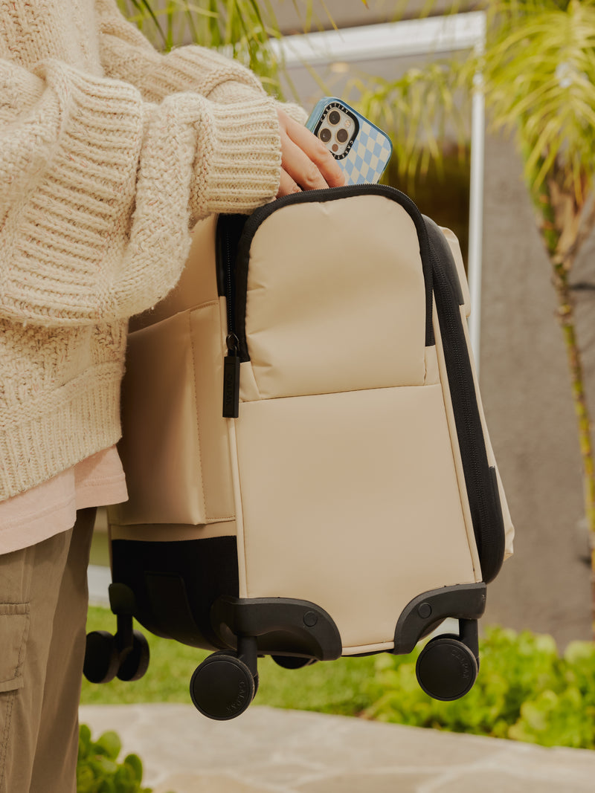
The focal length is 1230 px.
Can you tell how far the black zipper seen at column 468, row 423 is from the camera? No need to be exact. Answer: 117 centimeters
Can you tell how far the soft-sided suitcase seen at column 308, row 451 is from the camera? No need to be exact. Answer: 110 centimeters
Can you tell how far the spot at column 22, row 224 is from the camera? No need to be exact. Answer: 100 centimeters
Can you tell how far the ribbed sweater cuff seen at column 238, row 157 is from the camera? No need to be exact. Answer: 105 centimeters
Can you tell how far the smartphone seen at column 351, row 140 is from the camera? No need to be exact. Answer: 122 centimeters
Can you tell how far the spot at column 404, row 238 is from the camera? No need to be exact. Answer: 113 centimeters
